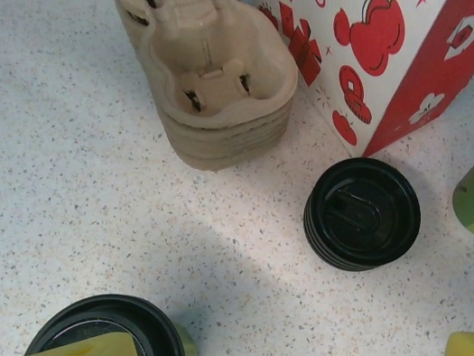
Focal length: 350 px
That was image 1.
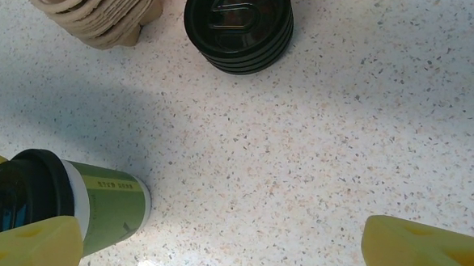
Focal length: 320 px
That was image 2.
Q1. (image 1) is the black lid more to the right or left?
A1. right

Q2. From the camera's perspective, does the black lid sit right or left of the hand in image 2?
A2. left

